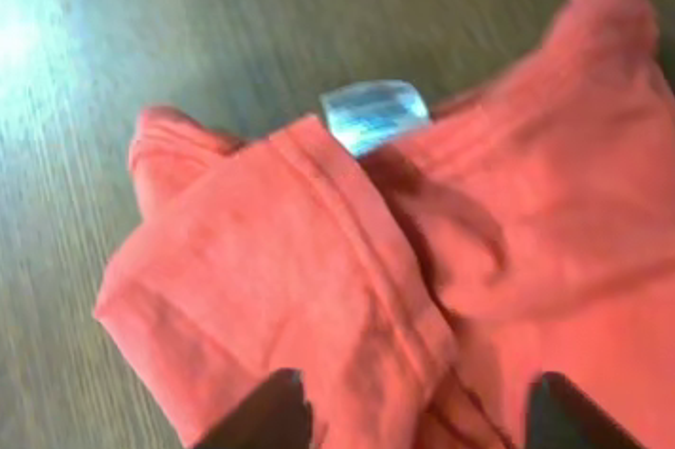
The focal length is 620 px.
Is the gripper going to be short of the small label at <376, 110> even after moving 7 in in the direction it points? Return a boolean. false
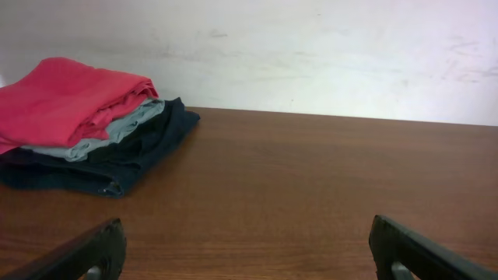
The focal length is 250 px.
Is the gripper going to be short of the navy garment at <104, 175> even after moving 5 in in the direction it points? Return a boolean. true
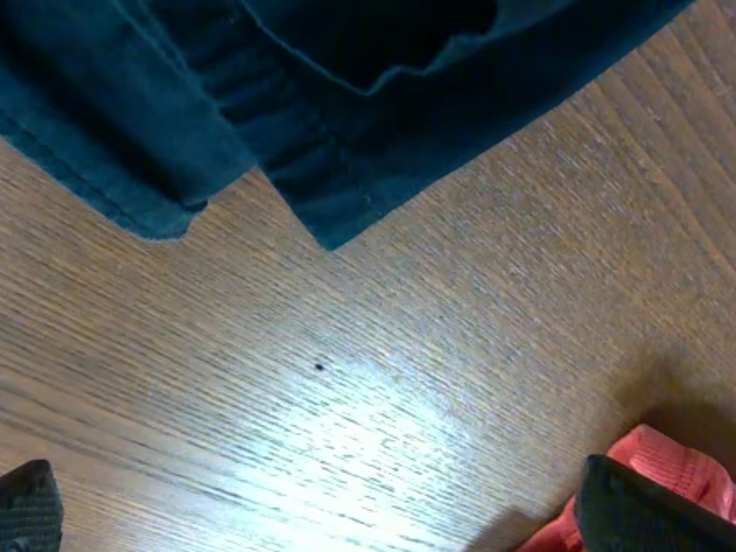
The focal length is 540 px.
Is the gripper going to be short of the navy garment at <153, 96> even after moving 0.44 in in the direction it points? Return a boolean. true
